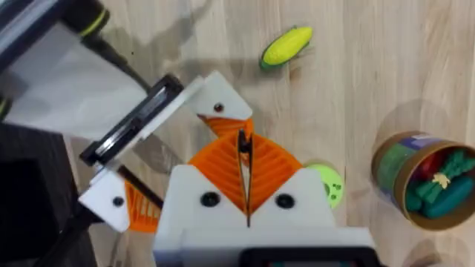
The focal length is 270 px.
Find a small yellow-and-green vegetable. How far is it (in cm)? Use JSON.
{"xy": [286, 47], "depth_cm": 39.2}
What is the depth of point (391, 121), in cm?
46.9
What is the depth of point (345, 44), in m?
0.431
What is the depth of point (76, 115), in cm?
18.3
